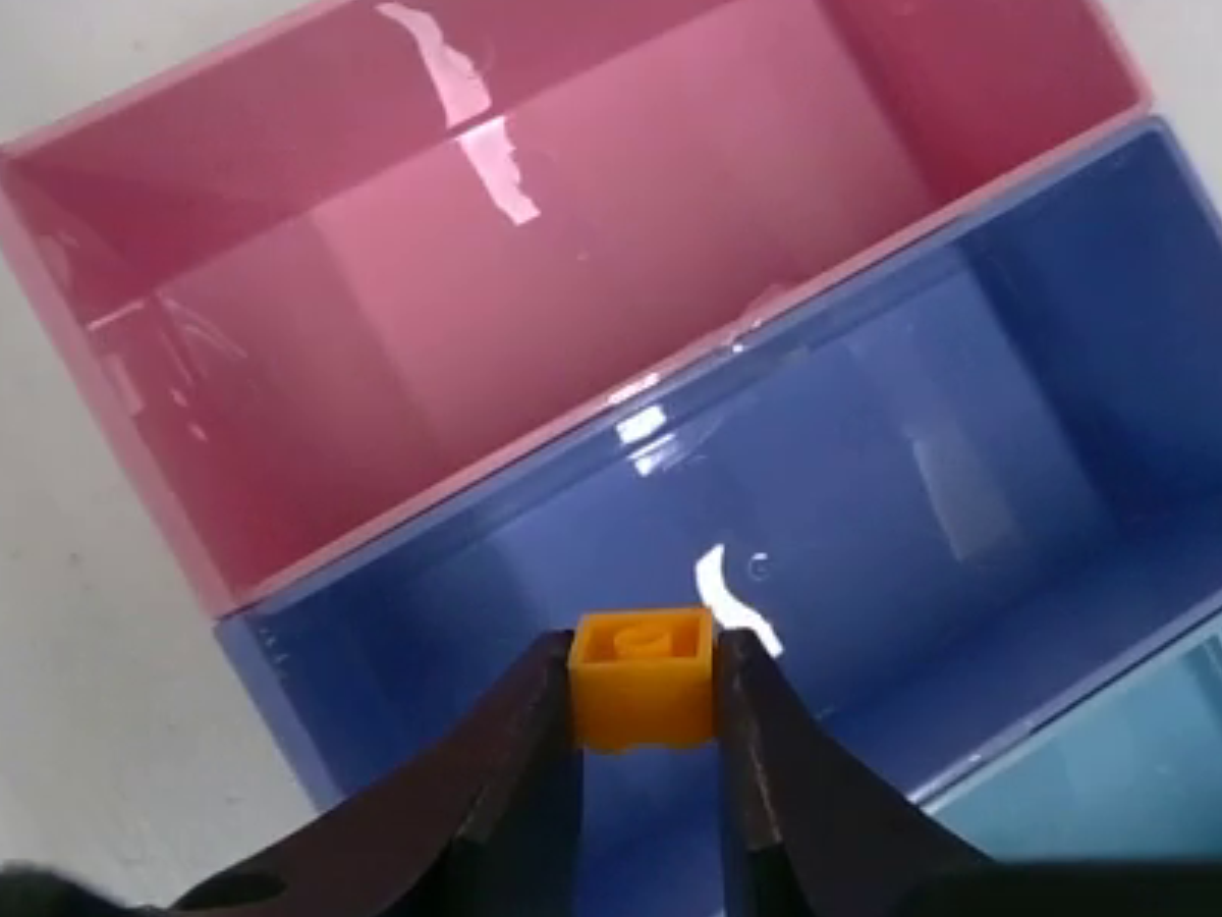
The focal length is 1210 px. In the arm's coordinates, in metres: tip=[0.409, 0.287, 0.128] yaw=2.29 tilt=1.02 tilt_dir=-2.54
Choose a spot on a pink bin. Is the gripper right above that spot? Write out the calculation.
Pink bin: pixel (343, 261)
Where the gripper would land: (651, 656)
Error right in the picture ≈ -0.048 m
Error up in the picture ≈ 0.079 m
Picture right, in the arm's axes = (cos(yaw), sin(yaw)) = (cos(2.29), sin(2.29)) = (-0.659, 0.752)
Picture up, in the arm's axes = (-sin(yaw), cos(yaw)) = (-0.752, -0.659)
Move = error right × picture right + error up × picture up = -0.048 × (-0.659, 0.752) + 0.079 × (-0.752, -0.659) = (-0.028, -0.088) m
Goal = tip + move = (0.409, 0.287) + (-0.028, -0.088) = (0.381, 0.199) m
Length of the move = √((-0.028)² + (-0.088)²) = 0.092 m
Lined up (within 0.02 m)? 0.092 ≥ 0.02, so no
